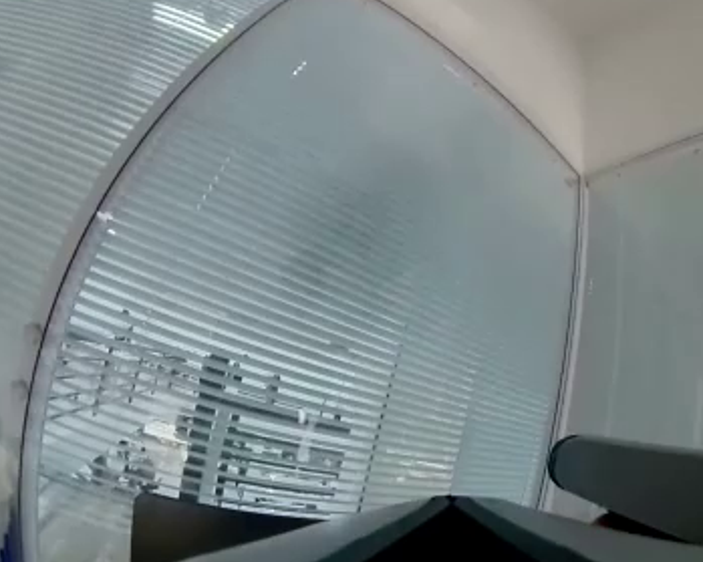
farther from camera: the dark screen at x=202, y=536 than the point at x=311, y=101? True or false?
False.
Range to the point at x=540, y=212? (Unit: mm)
It's about 874 mm away.
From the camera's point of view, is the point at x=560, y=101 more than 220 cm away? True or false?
False.
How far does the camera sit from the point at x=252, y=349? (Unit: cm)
Looks like 52.0 cm.
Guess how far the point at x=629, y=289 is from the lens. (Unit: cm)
Estimated at 68.8 cm.
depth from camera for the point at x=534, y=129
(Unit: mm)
972 mm, roughly.
